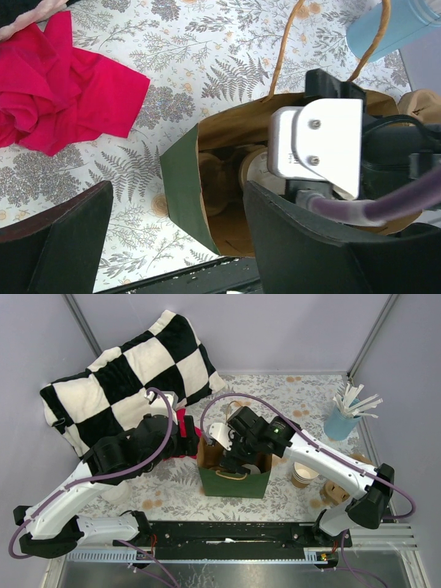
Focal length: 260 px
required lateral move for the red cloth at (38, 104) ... Left.
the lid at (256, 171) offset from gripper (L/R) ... Right by 110mm.
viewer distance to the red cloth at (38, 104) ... 377mm.
